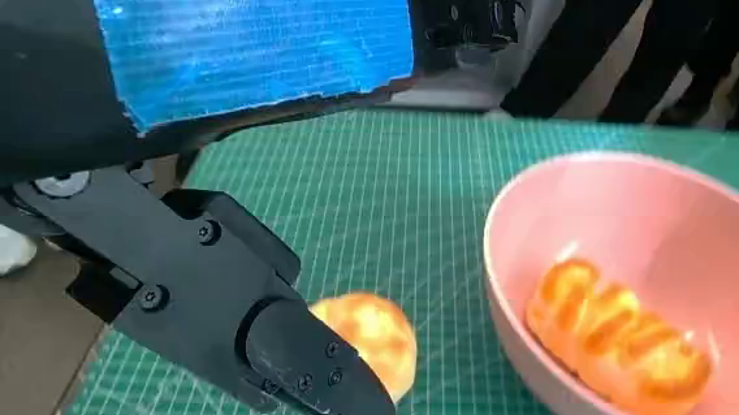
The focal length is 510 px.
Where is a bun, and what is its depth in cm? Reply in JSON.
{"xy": [375, 342], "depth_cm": 29.2}
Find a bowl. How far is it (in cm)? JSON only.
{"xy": [709, 233], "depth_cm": 34.4}
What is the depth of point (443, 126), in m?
0.534
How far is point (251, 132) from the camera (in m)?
0.506
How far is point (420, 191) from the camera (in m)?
0.460
